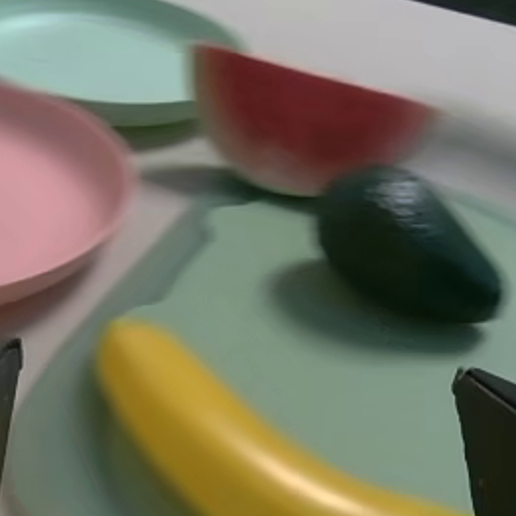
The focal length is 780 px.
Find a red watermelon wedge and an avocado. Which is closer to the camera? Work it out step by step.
Red watermelon wedge: at (294, 129), depth: about 37.5 cm
Avocado: at (390, 237), depth: about 33.1 cm
Compare the depths: 33.1 < 37.5
Closer: avocado
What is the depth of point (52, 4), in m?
0.554
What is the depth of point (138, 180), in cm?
41.8
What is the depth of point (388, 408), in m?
0.309
